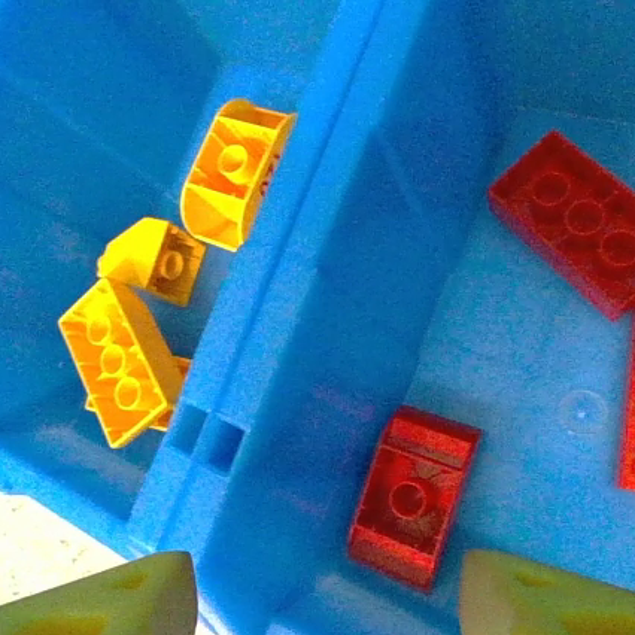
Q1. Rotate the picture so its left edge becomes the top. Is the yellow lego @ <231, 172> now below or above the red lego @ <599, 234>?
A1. Above.

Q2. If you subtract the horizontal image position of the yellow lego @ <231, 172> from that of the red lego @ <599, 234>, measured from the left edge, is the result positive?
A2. Yes.

